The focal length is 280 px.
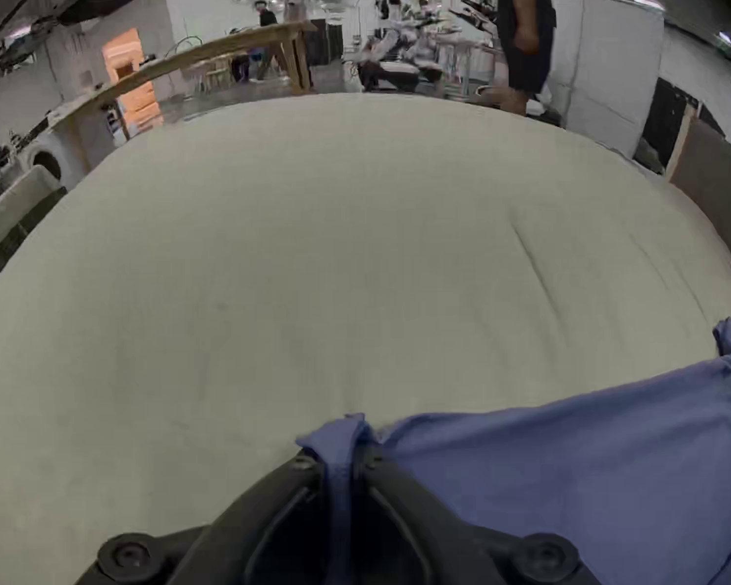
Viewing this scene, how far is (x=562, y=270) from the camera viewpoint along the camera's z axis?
18.6 cm

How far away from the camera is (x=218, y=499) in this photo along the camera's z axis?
0.281 ft

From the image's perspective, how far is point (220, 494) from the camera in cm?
8.8

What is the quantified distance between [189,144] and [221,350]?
1.617 feet

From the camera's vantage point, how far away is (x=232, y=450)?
102 mm

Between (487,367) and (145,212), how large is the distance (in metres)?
0.365

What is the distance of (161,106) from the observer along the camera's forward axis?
4097mm

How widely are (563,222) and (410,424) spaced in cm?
25.3

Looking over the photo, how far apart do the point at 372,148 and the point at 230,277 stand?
249 millimetres

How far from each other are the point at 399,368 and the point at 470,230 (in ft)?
0.438

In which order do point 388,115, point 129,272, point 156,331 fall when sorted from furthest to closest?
point 388,115
point 129,272
point 156,331

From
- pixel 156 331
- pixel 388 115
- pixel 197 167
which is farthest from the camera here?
pixel 388 115

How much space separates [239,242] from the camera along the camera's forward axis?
0.199 meters

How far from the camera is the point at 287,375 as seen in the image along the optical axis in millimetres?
129

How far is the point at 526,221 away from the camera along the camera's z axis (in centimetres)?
22.6

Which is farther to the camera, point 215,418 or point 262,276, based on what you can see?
point 262,276

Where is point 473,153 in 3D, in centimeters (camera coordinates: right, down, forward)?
(14.5, -18.6, 33.1)

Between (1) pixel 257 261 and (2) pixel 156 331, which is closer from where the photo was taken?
(2) pixel 156 331

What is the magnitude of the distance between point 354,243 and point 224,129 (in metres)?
0.465

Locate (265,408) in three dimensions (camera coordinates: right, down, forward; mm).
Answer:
(-46, 54, 117)

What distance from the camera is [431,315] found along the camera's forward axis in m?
0.154

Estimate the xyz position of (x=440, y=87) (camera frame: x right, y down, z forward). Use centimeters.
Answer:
(107.1, -279.8, 310.3)

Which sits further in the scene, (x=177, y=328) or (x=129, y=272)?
(x=129, y=272)
